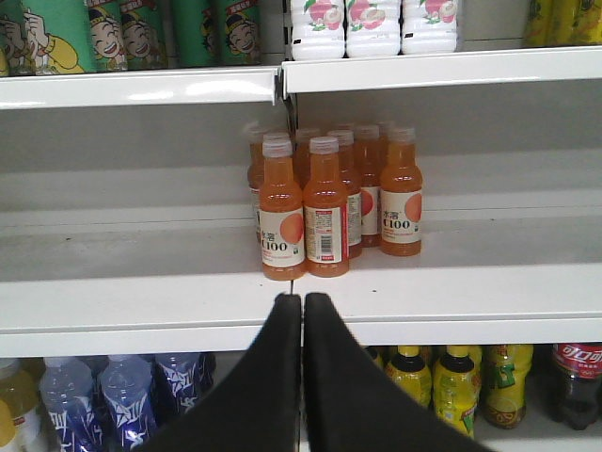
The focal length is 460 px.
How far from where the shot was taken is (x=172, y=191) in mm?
872

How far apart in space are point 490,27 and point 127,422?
2.727 feet

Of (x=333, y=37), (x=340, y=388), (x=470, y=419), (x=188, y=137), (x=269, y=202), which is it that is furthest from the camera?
(x=188, y=137)

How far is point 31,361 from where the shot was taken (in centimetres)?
74.4

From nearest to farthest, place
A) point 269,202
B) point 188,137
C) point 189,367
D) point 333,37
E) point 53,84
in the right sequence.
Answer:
1. point 53,84
2. point 333,37
3. point 269,202
4. point 189,367
5. point 188,137

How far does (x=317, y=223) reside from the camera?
25.21 inches

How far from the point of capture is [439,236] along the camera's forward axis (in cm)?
79.0

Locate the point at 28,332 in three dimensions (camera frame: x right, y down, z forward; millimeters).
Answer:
(-327, 147, 568)

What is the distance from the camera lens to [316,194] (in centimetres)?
63.5

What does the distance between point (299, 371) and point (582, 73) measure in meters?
0.48

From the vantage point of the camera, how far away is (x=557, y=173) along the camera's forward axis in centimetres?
83.7

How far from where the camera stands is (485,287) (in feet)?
2.02

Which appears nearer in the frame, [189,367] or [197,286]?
[197,286]

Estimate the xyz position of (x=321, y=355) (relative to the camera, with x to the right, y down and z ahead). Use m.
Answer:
(0.004, 0.027, 0.086)

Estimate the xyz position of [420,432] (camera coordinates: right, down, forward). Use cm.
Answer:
(1.6, 2.9, 6.2)

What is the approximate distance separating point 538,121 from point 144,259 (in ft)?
2.33

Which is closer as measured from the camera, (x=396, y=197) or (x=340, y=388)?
(x=340, y=388)

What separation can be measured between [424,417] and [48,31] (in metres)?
0.55

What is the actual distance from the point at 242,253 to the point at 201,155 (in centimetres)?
21.0

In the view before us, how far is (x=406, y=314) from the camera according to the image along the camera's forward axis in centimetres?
56.5

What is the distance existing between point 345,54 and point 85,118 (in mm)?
516

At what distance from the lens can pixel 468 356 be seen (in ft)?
2.17

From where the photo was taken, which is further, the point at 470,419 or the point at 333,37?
the point at 470,419
